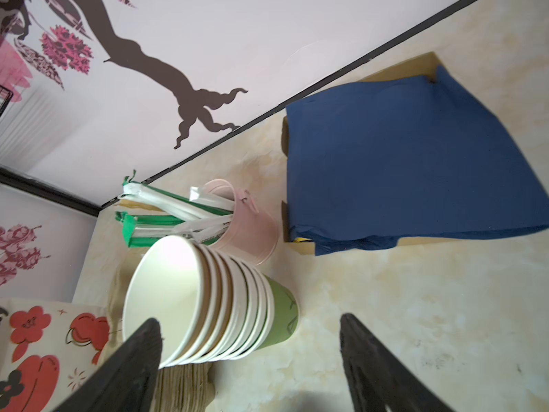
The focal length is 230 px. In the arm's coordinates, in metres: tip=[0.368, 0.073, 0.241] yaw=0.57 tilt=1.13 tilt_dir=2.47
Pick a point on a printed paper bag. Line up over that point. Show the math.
Printed paper bag: pixel (30, 345)
Spot straight below the gripper: (367, 348)
Error right in the image ≈ -0.359 m
Error up in the image ≈ -0.001 m
Image right, in the arm's axes = (cos(yaw), sin(yaw)) = (cos(0.57), sin(0.57)) = (0.842, 0.540)
Image up, in the arm's axes = (-sin(yaw), cos(yaw)) = (-0.540, 0.842)
Move = error right · image right + error up · image up = -0.359 · (0.842, 0.540) + (-0.001) · (-0.540, 0.842) = (-0.302, -0.195) m
Goal = tip + move = (0.368, 0.073) + (-0.302, -0.195) = (0.066, -0.122) m
Distance to move = √((-0.302)² + (-0.195)²) = 0.359 m
Lined up before the move (within 0.02 m)? 0.359 ≥ 0.02, so no
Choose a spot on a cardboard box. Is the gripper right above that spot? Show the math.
Cardboard box: pixel (424, 63)
Spot straight below the gripper: (367, 348)
Error right in the image ≈ 0.150 m
Error up in the image ≈ 0.288 m
Image right, in the arm's axes = (cos(yaw), sin(yaw)) = (cos(0.57), sin(0.57)) = (0.842, 0.540)
Image up, in the arm's axes = (-sin(yaw), cos(yaw)) = (-0.540, 0.842)
Move = error right · image right + error up · image up = 0.150 · (0.842, 0.540) + 0.288 · (-0.540, 0.842) = (-0.029, 0.323) m
Goal = tip + move = (0.368, 0.073) + (-0.029, 0.323) = (0.339, 0.396) m
Distance to move = √((-0.029)² + 0.323²) = 0.324 m
Lined up (within 0.02 m)? 0.324 ≥ 0.02, so no
